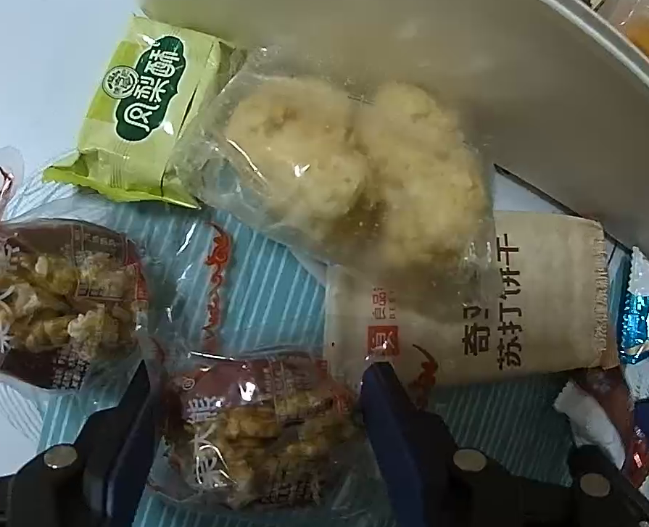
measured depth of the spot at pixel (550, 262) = 15.0 centimetres
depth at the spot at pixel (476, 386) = 15.2 centimetres
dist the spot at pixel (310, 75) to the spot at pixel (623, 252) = 16.5 centimetres
